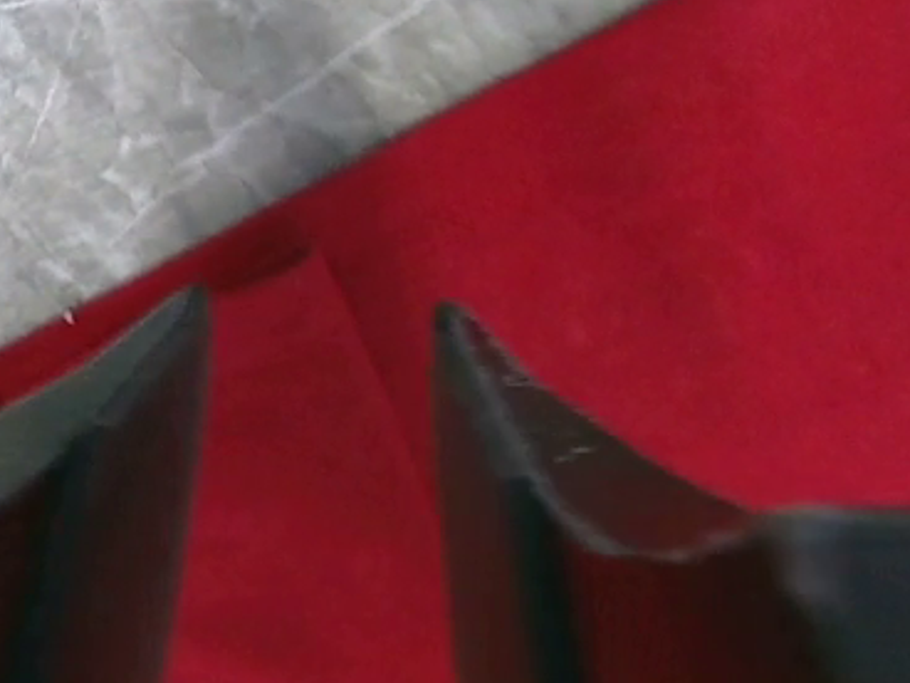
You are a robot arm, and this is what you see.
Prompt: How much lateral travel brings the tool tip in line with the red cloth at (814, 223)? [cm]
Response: right: 10.3 cm

